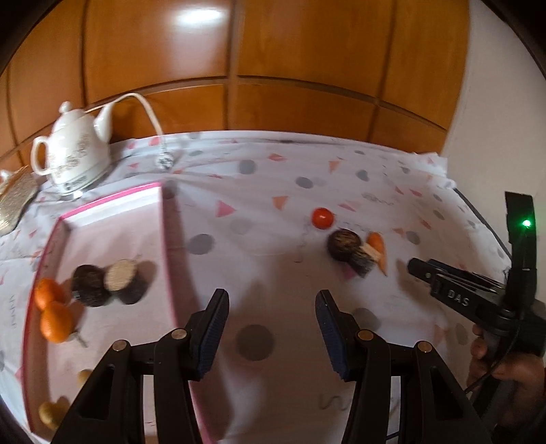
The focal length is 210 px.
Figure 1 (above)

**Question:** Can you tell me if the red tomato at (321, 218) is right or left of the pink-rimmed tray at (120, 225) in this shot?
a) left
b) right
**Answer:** b) right

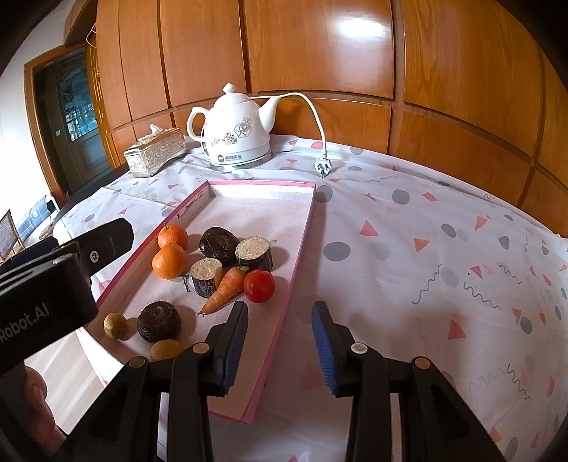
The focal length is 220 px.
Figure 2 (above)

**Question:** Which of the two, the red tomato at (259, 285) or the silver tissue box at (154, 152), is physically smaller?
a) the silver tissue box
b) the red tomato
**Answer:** b) the red tomato

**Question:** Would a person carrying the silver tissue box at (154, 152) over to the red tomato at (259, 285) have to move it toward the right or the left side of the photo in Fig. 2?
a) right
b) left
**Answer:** a) right

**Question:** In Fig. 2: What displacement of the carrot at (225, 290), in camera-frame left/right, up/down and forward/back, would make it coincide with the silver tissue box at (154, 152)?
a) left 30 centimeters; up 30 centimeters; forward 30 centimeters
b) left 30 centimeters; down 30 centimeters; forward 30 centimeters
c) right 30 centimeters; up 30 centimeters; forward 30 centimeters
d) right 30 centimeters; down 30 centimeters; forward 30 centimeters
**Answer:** a) left 30 centimeters; up 30 centimeters; forward 30 centimeters

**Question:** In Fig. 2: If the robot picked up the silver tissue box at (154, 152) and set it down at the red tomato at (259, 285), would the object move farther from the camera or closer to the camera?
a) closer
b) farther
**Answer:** a) closer

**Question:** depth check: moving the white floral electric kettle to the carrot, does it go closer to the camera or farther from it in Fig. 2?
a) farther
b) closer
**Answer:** b) closer

